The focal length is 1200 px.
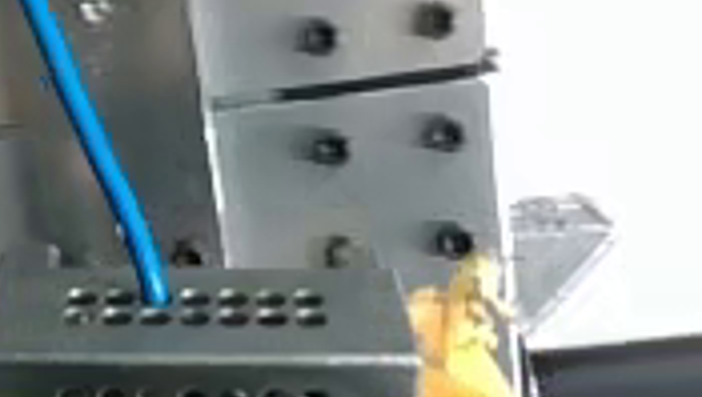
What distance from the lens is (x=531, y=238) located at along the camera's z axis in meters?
0.359

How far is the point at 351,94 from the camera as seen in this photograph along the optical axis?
1.131ft

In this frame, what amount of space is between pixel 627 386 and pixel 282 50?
0.151 m

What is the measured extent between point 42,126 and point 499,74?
5.08 inches

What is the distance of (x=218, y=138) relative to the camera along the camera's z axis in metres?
0.344

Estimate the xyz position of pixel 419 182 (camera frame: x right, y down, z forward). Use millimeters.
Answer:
(19, -4, 351)

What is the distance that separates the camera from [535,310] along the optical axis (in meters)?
0.364

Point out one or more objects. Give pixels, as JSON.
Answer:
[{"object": "grey connector", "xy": [194, 346]}, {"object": "blue cable", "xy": [46, 14]}]

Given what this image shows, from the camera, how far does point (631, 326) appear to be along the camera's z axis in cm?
38.6

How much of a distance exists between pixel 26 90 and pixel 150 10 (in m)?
0.042

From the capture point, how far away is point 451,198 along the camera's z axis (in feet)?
1.154

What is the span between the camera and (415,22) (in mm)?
340

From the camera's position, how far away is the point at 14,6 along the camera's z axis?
0.331m

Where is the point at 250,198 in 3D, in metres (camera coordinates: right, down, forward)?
(-0.029, 0.000, 0.350)

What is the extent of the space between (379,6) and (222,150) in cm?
5.9
